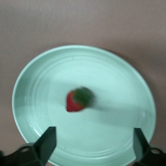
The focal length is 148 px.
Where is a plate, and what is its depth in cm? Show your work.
Location: (34, 76)
Edge pixels: (12, 108), (155, 108)
Apparent size = 155 - 12 = 143 px
Physical size ≈ 19.6 cm
Distance from the camera = focal length · physical size / apparent size = 148 · 19.6 / 143 = 20.3 cm
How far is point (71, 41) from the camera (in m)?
0.198
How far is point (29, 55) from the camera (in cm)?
21.0
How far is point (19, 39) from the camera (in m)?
0.204
